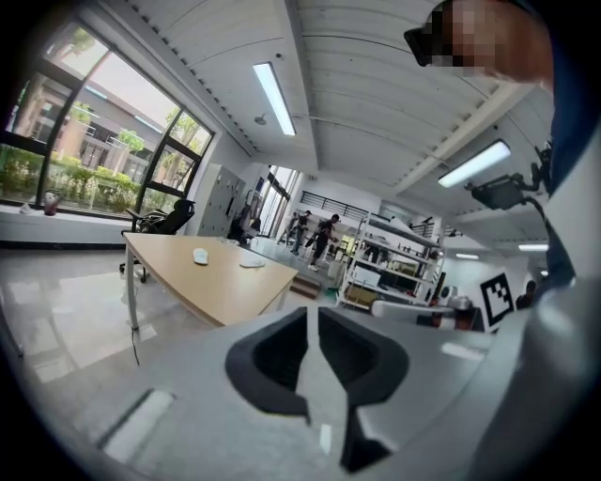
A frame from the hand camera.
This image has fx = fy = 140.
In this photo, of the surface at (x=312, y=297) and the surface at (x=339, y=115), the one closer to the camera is the surface at (x=339, y=115).
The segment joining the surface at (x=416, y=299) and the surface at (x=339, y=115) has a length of 3.6 m.
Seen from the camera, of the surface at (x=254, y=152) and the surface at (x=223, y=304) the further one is the surface at (x=254, y=152).
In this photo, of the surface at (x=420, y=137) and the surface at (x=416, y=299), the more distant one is the surface at (x=416, y=299).
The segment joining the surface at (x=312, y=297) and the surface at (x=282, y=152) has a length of 3.3 m.
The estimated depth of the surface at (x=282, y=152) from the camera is 3.1 m.
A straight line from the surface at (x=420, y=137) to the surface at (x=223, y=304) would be 2.5 m long.
